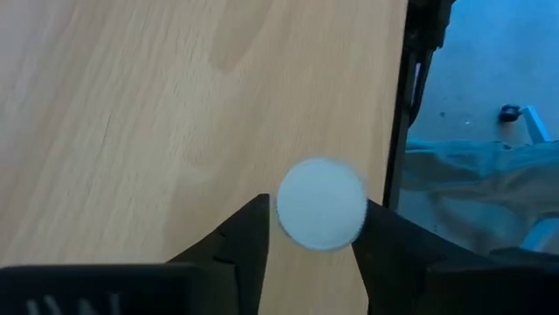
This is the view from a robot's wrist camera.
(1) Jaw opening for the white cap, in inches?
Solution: 1.1 inches
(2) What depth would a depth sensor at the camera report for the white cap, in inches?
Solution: 3.4 inches
